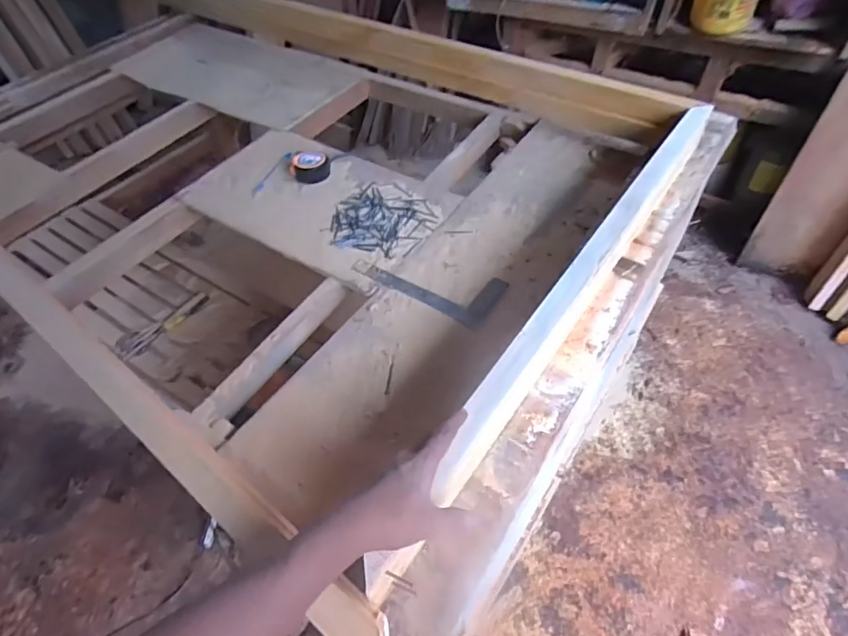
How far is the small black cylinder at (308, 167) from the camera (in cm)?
105.9
